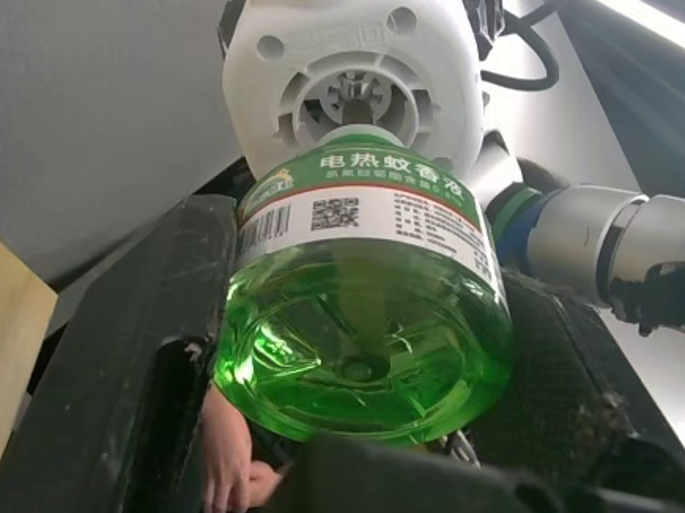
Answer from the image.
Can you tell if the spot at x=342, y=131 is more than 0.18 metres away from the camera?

Nope.

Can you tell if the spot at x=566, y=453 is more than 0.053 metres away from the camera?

Yep.

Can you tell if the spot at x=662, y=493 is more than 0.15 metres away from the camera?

Nope.

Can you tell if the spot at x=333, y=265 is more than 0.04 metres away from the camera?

Yep.

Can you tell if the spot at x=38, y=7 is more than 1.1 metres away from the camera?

Nope.

